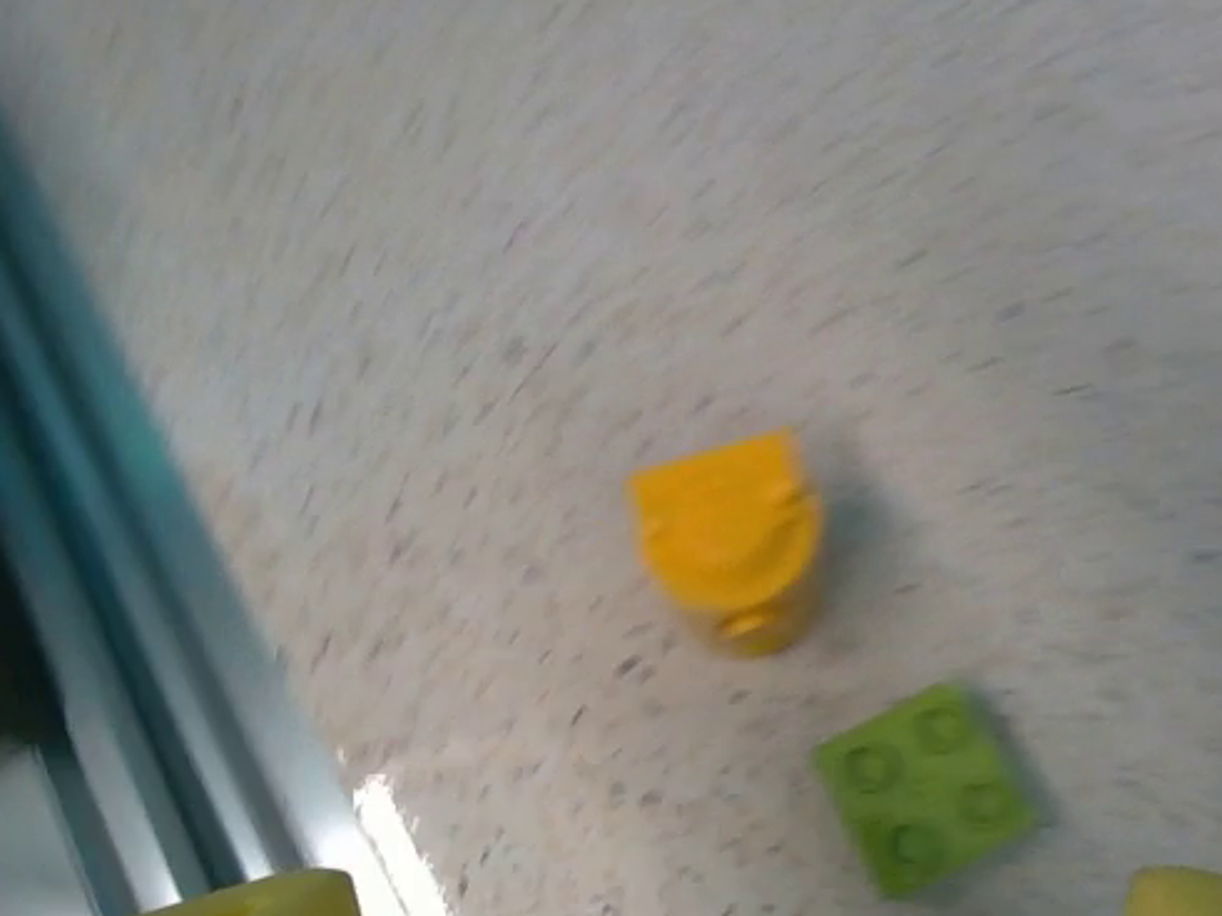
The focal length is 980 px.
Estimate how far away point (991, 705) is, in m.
0.21
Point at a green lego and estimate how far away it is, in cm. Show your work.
Position in the image: (927, 787)
Opposite edges: (888, 710), (968, 865)
Apparent size = sqrt((968 - 888)^2 + (865 - 710)^2) = 174 px
Actual size ≈ 3.2 cm
Distance = focal length * actual size / apparent size = 980 * 3.2 / 174 = 18.0 cm
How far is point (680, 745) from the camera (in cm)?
21.2
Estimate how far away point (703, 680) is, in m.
0.21
